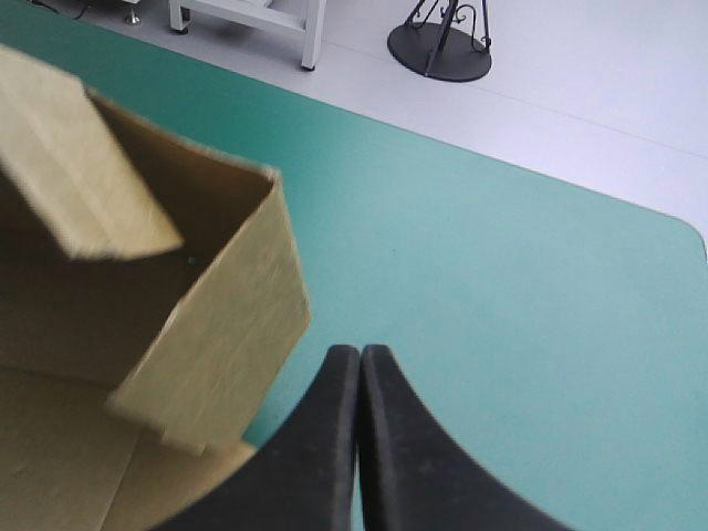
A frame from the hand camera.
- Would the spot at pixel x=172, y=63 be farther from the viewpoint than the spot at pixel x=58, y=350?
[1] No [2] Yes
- [2] Yes
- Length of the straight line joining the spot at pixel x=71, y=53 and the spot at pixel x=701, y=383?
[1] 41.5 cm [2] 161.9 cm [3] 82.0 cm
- [3] 82.0 cm
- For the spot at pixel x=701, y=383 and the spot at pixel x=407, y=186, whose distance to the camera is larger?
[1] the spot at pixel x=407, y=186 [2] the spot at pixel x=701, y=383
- [1] the spot at pixel x=407, y=186
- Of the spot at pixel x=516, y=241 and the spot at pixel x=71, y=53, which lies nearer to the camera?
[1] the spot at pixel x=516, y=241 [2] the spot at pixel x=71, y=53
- [1] the spot at pixel x=516, y=241
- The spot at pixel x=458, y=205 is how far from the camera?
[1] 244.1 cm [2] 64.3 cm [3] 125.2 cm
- [2] 64.3 cm
